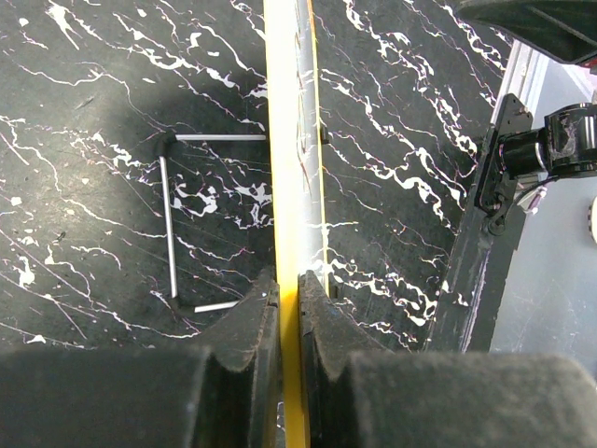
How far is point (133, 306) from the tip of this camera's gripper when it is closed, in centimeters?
22.6

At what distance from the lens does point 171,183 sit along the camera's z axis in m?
0.349

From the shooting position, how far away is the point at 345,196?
44.7cm

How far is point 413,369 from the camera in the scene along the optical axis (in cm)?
3.2

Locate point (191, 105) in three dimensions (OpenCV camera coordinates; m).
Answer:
(-0.096, -0.106, 0.364)

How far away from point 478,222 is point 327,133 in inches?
10.71

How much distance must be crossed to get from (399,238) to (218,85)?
0.267m

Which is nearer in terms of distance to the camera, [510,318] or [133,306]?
[133,306]

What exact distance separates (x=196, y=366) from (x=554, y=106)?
2.705ft

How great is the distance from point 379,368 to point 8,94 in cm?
35.7

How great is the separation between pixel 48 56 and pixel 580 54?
0.364m

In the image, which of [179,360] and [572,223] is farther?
[572,223]

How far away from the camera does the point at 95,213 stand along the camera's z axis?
31.7 cm

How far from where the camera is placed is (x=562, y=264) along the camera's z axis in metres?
0.676

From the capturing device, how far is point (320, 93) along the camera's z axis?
17.24 inches

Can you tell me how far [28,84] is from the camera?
0.299 metres

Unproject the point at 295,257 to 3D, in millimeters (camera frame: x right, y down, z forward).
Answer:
(-1, 11, 134)

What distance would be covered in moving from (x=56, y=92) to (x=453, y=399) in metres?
0.360

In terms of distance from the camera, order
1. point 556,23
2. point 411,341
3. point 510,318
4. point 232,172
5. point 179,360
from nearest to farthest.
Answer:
point 179,360 → point 556,23 → point 232,172 → point 411,341 → point 510,318

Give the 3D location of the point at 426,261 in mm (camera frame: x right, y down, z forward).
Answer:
(161, 47, 505)

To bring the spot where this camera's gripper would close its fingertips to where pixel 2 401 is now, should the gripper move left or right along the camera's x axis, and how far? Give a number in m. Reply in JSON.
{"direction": "left", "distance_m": 0.019}

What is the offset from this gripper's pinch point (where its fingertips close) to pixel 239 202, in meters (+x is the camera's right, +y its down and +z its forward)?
(-0.052, -0.040, 0.232)

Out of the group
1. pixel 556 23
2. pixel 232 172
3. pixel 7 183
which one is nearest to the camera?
pixel 556 23

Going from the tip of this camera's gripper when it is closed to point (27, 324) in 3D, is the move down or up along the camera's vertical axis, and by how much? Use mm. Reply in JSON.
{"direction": "down", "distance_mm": 54}

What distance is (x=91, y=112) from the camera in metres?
0.320

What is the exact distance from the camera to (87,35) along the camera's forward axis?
0.323 m
